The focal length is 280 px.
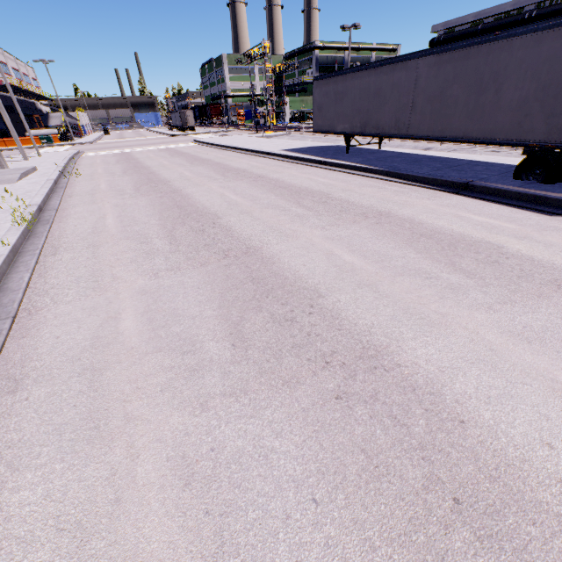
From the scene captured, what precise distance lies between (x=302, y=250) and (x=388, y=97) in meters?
10.3

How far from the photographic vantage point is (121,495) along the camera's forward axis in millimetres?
2086

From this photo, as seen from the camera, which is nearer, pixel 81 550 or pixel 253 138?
pixel 81 550

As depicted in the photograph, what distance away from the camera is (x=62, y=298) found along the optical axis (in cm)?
454

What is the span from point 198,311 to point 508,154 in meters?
16.4

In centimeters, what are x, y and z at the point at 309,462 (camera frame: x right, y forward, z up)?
(22, 221, -143)

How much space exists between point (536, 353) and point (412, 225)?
3.99 m

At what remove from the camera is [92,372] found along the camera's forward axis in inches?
124

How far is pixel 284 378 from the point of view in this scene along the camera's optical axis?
2.92 m

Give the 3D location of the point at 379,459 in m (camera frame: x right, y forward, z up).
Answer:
(0.77, 2.20, -1.40)

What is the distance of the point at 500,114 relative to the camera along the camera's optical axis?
27.4 feet

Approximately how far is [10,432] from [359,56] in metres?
86.5

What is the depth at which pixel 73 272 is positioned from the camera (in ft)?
17.4

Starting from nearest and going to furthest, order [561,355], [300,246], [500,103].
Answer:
[561,355] < [300,246] < [500,103]

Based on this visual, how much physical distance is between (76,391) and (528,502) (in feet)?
13.0

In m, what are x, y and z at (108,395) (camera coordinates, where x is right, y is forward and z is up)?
(-1.76, 2.86, -1.17)

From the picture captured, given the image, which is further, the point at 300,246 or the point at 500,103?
the point at 500,103

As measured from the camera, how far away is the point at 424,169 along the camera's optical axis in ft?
34.1

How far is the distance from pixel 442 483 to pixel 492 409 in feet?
2.99

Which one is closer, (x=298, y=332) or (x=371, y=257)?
(x=298, y=332)

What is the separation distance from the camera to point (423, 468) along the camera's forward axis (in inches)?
83.8

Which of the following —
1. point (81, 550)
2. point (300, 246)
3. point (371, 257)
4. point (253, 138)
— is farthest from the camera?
point (253, 138)

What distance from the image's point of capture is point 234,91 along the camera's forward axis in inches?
2832
